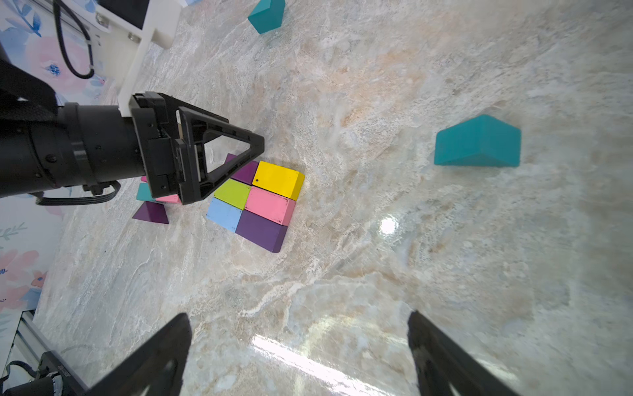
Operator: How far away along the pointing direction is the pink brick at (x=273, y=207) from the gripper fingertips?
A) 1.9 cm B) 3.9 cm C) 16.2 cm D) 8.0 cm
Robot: C
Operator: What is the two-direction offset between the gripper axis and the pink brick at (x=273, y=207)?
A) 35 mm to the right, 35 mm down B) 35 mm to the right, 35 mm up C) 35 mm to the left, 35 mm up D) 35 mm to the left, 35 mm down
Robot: D
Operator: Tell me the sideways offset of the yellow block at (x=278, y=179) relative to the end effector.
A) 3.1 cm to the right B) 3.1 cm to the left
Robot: B
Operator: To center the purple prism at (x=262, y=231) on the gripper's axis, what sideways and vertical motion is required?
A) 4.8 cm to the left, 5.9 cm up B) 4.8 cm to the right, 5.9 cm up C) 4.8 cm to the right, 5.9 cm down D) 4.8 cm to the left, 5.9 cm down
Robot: D
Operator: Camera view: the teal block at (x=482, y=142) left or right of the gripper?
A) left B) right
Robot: B
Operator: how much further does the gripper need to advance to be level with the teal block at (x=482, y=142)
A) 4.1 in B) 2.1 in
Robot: A
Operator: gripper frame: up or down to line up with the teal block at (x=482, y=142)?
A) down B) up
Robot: B
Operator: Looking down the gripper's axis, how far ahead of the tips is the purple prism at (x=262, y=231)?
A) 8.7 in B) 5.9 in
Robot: B
